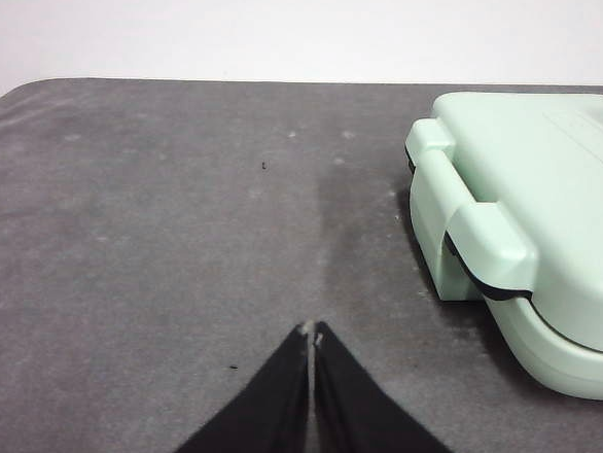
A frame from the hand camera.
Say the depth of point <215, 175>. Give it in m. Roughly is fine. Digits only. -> 0.44
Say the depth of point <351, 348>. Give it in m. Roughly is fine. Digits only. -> 0.27
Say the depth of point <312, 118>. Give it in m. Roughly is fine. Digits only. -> 0.57
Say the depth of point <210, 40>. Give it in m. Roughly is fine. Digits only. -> 0.66
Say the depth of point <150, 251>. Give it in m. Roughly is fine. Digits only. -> 0.34
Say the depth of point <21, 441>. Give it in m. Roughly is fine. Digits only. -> 0.22
